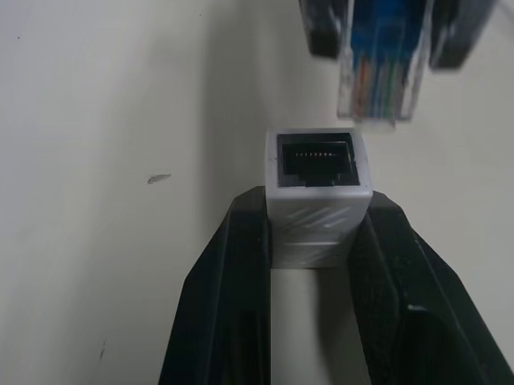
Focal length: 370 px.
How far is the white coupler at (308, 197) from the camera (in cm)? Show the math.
Physical size ≈ 2.0 cm
Edge pixels: (266, 199), (371, 196)
Size in the image = √((371 − 266)² + (199 − 196)²) = 105 px
Depth = focal length × physical size ÷ size in the image = 370 × 2.0 ÷ 105 = 7.0 cm
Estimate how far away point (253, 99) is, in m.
0.130
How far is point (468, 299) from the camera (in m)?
0.061
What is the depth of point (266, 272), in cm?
6.4
